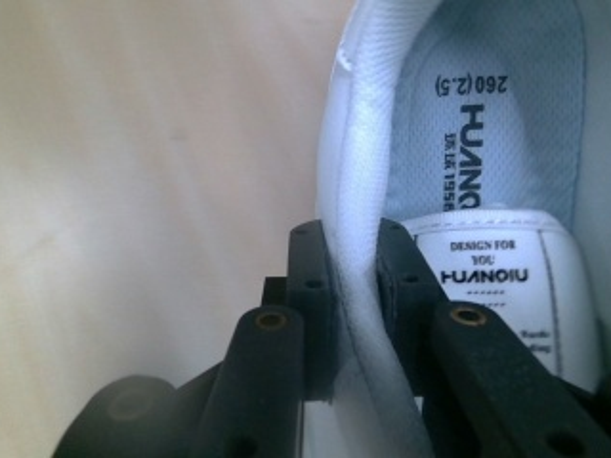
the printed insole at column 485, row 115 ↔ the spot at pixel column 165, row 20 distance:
16.1 centimeters.
